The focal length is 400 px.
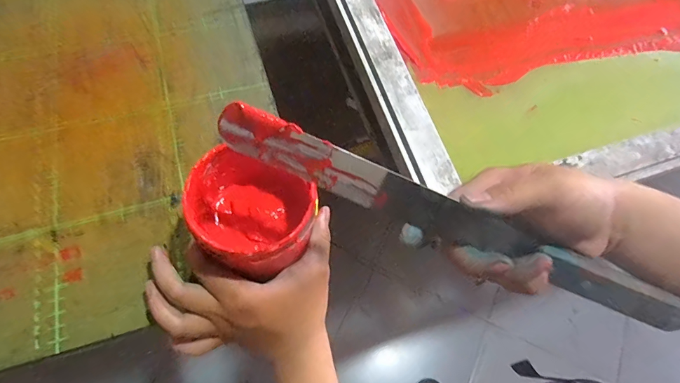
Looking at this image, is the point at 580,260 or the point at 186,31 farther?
the point at 186,31

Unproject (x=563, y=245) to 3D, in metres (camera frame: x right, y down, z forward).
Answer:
(0.139, 0.034, 0.246)

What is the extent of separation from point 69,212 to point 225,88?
0.581 feet

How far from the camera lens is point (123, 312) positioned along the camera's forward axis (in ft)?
0.96

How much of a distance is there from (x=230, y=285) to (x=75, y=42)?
33.0cm

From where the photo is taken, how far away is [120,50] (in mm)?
414

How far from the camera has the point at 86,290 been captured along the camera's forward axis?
0.989ft

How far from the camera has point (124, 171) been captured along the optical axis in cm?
35.0

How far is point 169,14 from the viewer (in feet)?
1.46

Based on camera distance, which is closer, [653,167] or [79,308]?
[79,308]

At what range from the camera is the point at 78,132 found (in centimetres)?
36.6

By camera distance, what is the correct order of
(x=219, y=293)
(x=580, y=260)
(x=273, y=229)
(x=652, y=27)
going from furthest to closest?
1. (x=652, y=27)
2. (x=273, y=229)
3. (x=219, y=293)
4. (x=580, y=260)

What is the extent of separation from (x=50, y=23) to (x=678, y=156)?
0.65 metres

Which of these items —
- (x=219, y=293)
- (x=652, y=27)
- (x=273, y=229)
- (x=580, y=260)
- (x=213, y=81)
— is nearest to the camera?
(x=580, y=260)

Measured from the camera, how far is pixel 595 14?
1.528ft

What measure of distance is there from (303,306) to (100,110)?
0.27 meters

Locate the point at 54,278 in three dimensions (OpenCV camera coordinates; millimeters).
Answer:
(-220, 67, 305)

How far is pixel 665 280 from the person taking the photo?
255 millimetres

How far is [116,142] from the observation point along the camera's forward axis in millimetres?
362

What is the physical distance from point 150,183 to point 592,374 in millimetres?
1287

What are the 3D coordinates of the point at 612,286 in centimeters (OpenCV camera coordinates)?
(16.9, 5.9, 24.5)

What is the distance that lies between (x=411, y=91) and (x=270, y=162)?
0.608ft

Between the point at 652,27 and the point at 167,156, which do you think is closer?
the point at 167,156
